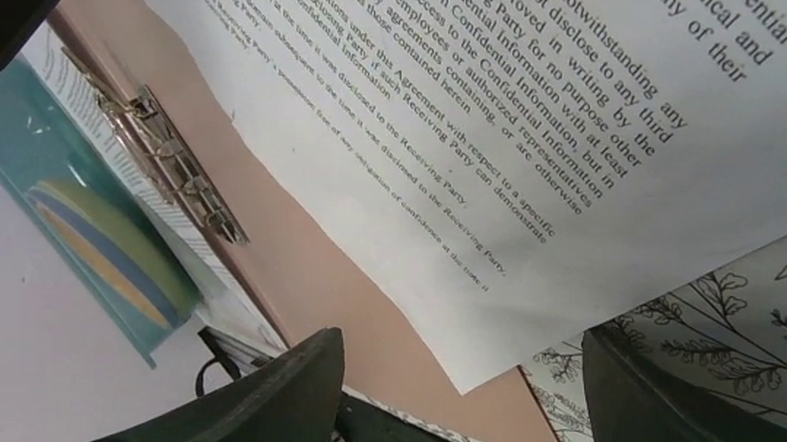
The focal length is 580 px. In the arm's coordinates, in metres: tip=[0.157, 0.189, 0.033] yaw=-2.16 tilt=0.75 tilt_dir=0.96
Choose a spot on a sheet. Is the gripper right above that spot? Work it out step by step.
Sheet: at (543, 114)
Spot straight below the gripper: (519, 289)
Error right in the image ≈ 0.001 m
Error up in the image ≈ 0.057 m
Image right, in the arm's axes = (cos(yaw), sin(yaw)) = (cos(-2.16), sin(-2.16)) = (-0.556, -0.831)
Image up, in the arm's axes = (-sin(yaw), cos(yaw)) = (0.831, -0.556)
Move = error right × image right + error up × image up = 0.001 × (-0.556, -0.831) + 0.057 × (0.831, -0.556) = (0.047, -0.033) m
New position = tip + move = (0.157, 0.189) + (0.047, -0.033) = (0.204, 0.156) m
Distance to move = √(0.047² + (-0.033)²) = 0.057 m
Lined up (within 0.02 m)? 0.057 ≥ 0.02, so no
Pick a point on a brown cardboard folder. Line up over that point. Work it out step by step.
Brown cardboard folder: at (302, 282)
Spot straight below the gripper: (519, 289)
Error right in the image ≈ -0.138 m
Error up in the image ≈ -0.110 m
Image right, in the arm's axes = (cos(yaw), sin(yaw)) = (cos(-2.16), sin(-2.16)) = (-0.556, -0.831)
Image up, in the arm's axes = (-sin(yaw), cos(yaw)) = (0.831, -0.556)
Move = error right × image right + error up × image up = -0.138 × (-0.556, -0.831) + (-0.110) × (0.831, -0.556) = (-0.015, 0.176) m
New position = tip + move = (0.157, 0.189) + (-0.015, 0.176) = (0.142, 0.365) m
Distance to move = √((-0.015)² + 0.176²) = 0.177 m
Lined up before the move (within 0.02 m)? 0.177 ≥ 0.02, so no
